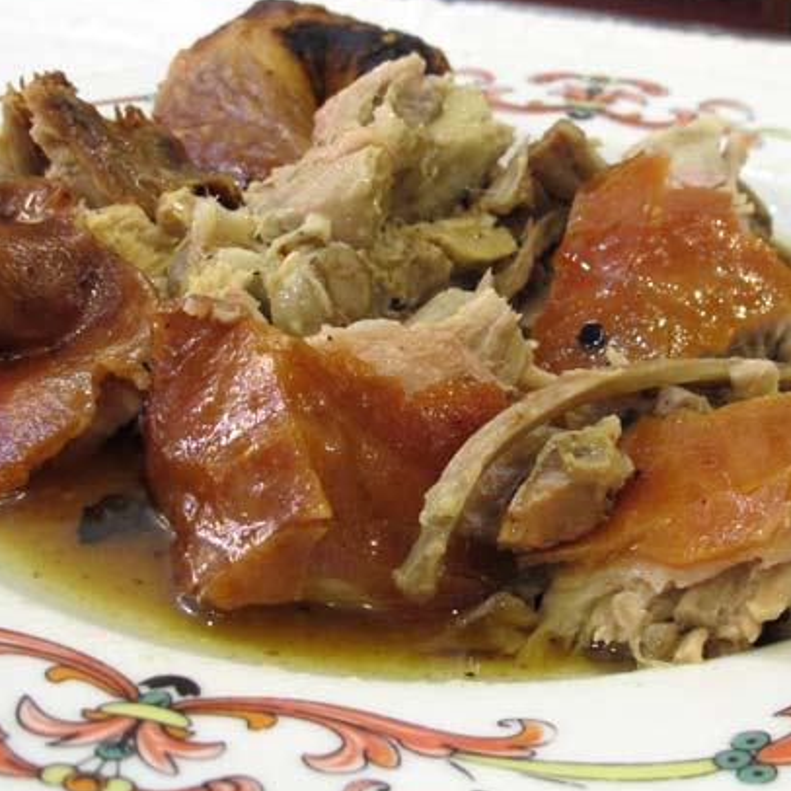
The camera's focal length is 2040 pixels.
Depth reading at the crispy pork skin at 301,460 in cm? -> Maybe 30.6 cm.
What's the spatial distance between the crispy pork skin at 301,460 and the spot at 343,392 in cm? -> Roughly 1.8 cm.
Checking: how far is the shredded meat at 737,589 from my camera right now in cm? -> Depth: 29.3 cm.
The spot at 735,714 or the spot at 343,392, farther from camera? -> The spot at 343,392 is deeper.
The spot at 472,653 and the shredded meat at 737,589: distance in cm? -> roughly 4.2 cm
What's the 3D distance the spot at 735,714 to the spot at 704,507 in cm? -> 4.4 cm
Determine whether the spot at 704,507 is positioned at a distance of less than 57 cm from the camera. Return a boolean. -> True
